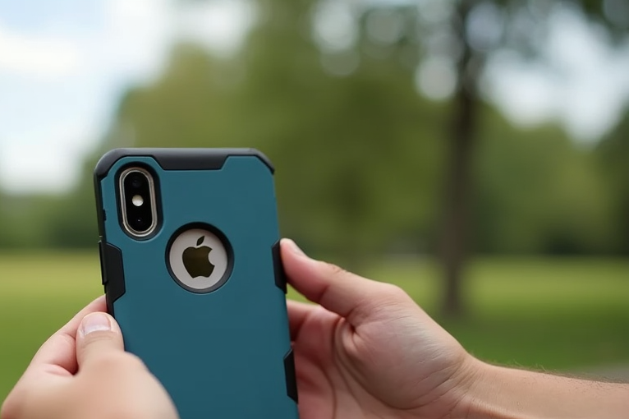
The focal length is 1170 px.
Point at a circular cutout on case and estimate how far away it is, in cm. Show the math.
Location: (199, 257)
Edge pixels: (184, 225), (213, 290)
Size in pixels = √((213 - 184)² + (290 - 225)²) = 71 px
Actual size ≈ 3.0 cm
Distance = focal length · actual size / size in pixels = 1170 · 3.0 / 71 = 49.4 cm
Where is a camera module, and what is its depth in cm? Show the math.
Location: (138, 202)
Edge pixels: (135, 167), (141, 237)
Size in pixels = √((141 - 135)² + (237 - 167)²) = 70 px
Actual size ≈ 3.0 cm
Distance = focal length · actual size / size in pixels = 1170 · 3.0 / 70 = 50.1 cm
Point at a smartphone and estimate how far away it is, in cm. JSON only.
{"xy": [208, 308], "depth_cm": 48.4}
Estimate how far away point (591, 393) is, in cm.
46.7
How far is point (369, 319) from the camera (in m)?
0.512
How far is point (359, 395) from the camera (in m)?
0.528
